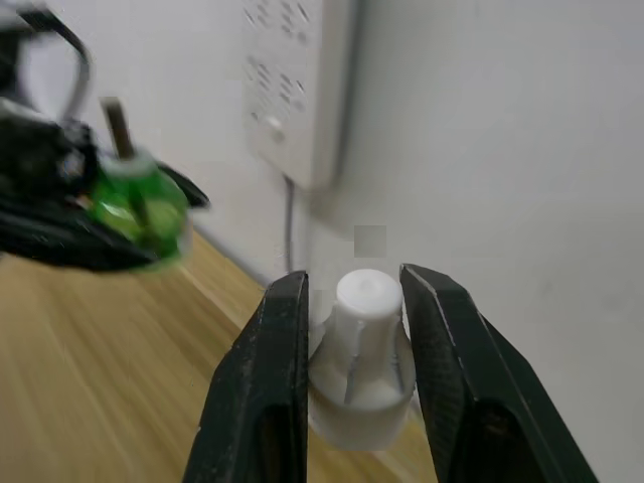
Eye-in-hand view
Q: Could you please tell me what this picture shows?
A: It shows a robot's wrist view of black gripper fingers around an object, with a wooden surface and a pale wall behind.
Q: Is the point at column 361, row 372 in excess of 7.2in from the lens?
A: no
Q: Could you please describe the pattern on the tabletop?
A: It has a streaky wood-grain pattern.
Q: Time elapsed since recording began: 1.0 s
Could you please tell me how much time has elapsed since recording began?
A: 1.0 s has elapsed.
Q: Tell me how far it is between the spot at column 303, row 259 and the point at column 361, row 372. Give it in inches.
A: around 12.2in
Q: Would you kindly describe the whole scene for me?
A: Two black gripper fingers in the foreground surround a white, rounded item with a narrower top. To the left, a second dark gripper is at a blurry green and white item with a brown stick-like piece on top. Behind them are a light brown wooden surface and a pale wall with a white power strip and a cable.
